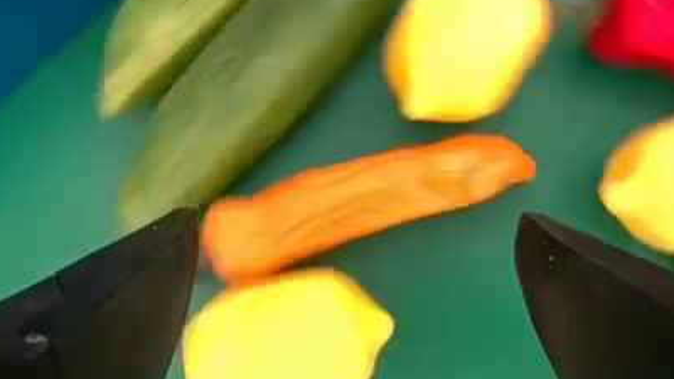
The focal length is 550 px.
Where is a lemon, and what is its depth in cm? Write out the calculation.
Location: (283, 339)
Endpoints: (184, 376), (391, 317)
Size in the image = √((391 − 184)² + (376 − 317)²) = 215 px
Physical size ≈ 6.8 cm
Depth = focal length × physical size ÷ size in the image = 550 × 6.8 ÷ 215 = 17.4 cm
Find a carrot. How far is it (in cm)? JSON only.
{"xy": [358, 206], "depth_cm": 17.9}
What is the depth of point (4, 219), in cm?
22.6
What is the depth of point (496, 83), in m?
0.181
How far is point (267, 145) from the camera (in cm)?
20.4
